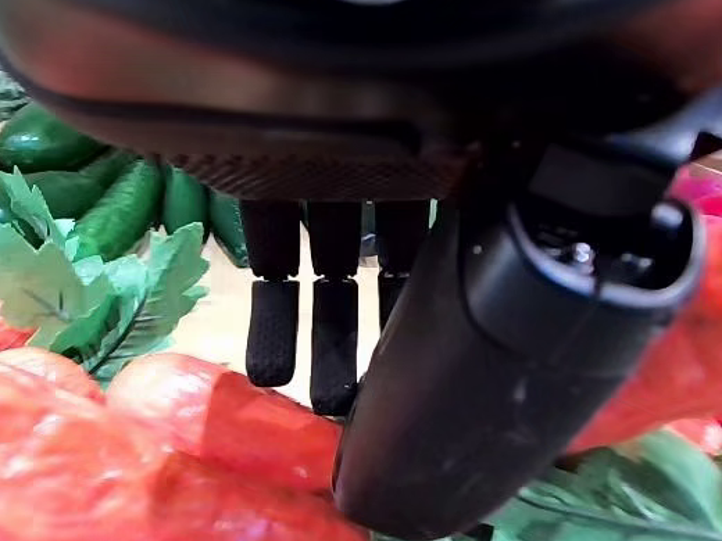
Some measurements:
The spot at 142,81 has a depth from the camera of 5.0 cm.
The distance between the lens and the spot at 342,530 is 7.9 cm.
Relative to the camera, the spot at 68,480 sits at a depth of 6.8 cm.
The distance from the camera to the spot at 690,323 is 6.1 cm.
